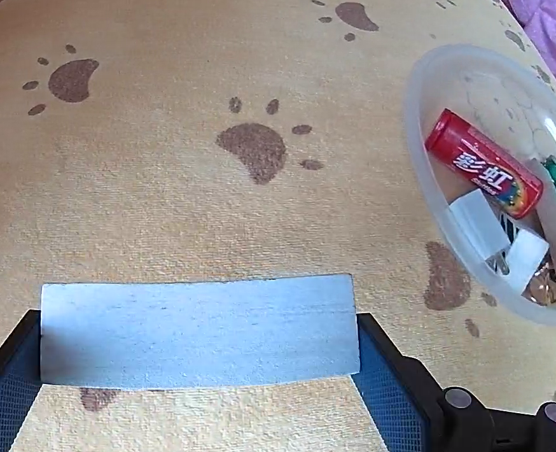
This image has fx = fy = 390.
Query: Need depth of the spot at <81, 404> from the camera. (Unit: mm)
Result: about 166 mm
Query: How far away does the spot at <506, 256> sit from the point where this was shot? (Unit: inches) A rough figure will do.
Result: about 9 in
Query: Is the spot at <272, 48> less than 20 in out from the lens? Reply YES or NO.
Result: YES
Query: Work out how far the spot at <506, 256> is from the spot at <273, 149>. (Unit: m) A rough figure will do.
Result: about 0.17 m
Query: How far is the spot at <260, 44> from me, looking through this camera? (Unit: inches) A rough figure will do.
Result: about 11 in
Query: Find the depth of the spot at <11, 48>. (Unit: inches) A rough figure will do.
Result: about 10 in
